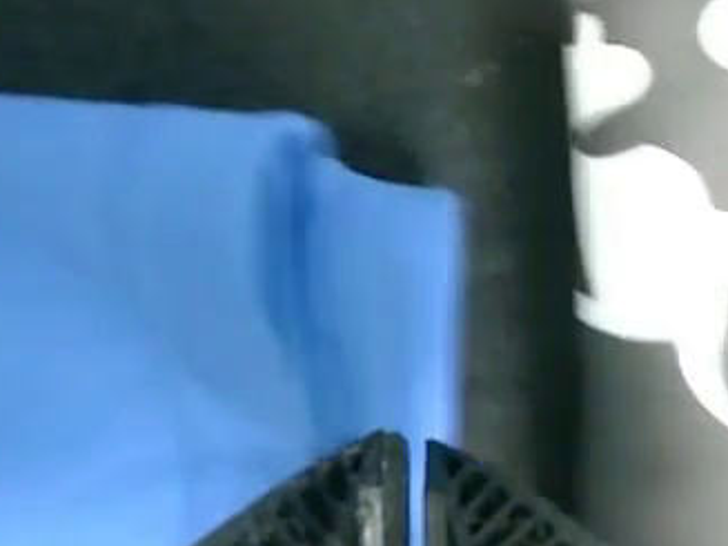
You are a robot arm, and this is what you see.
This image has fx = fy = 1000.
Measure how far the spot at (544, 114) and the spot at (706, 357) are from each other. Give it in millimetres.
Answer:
43 millimetres
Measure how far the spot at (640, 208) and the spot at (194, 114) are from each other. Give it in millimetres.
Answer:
64 millimetres
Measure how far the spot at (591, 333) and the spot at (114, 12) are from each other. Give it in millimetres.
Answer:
83 millimetres
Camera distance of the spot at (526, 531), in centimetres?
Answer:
10.9 centimetres
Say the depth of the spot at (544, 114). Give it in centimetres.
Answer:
14.8 centimetres
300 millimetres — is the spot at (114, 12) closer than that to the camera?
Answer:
yep
